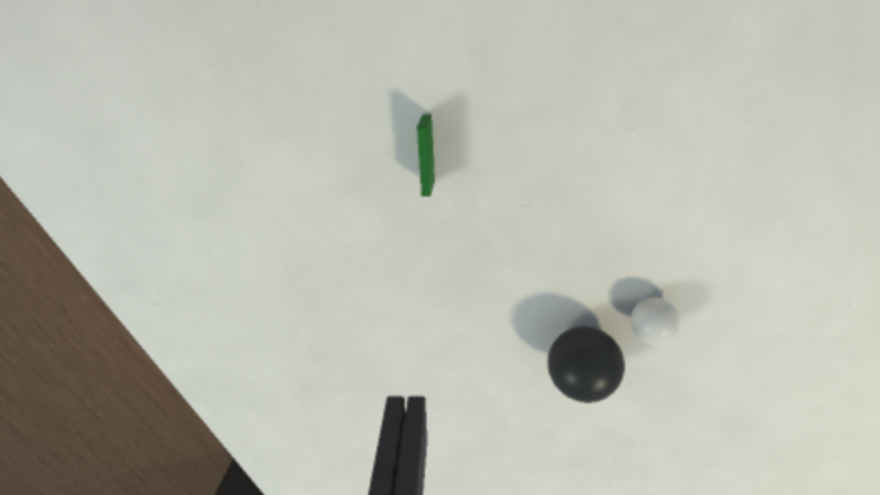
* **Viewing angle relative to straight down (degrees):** 31 deg
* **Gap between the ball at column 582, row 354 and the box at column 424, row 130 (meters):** 0.173m
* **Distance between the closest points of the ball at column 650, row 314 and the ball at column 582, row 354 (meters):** 0.017m
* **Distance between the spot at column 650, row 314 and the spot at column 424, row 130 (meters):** 0.238m
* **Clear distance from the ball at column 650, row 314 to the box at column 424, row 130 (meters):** 0.202m
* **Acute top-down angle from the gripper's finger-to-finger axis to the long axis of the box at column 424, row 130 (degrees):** 89 deg
